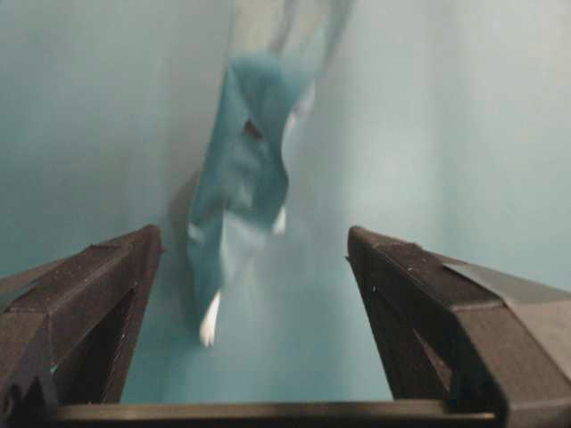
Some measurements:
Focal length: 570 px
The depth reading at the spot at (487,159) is 266 millimetres.
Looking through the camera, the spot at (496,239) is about 241 millimetres away.
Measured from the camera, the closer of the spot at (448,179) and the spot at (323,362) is the spot at (323,362).
